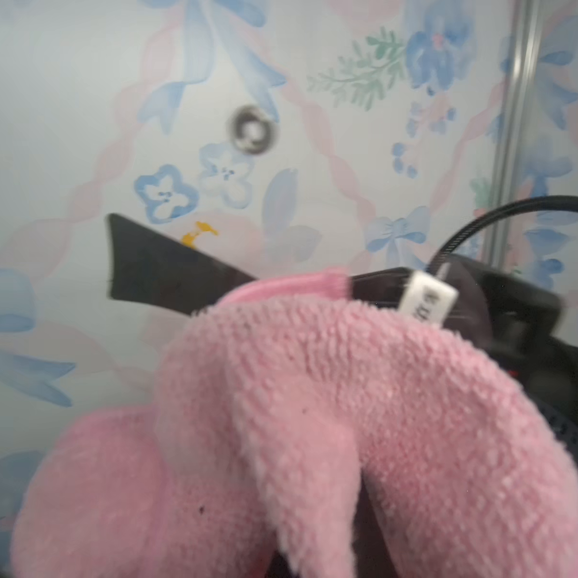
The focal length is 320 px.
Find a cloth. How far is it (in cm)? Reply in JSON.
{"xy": [325, 425], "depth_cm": 6.7}
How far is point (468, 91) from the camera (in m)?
0.557
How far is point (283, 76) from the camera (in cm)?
40.2
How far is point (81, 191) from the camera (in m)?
0.330
